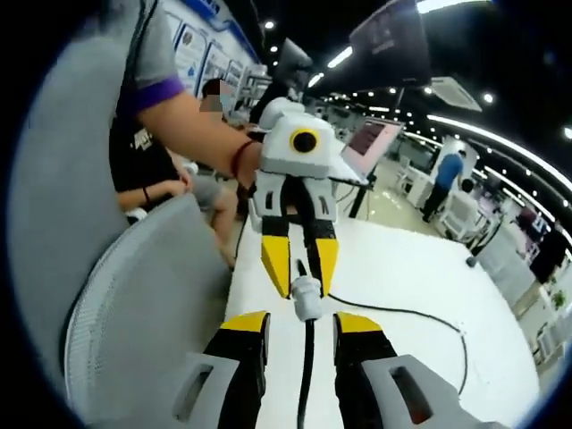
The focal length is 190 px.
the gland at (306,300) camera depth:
11.9 cm
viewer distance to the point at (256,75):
302.4 cm
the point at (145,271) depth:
18.2 cm
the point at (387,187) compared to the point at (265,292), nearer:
The point at (265,292)
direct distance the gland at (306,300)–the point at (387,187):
450.2 cm
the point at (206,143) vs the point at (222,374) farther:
The point at (206,143)
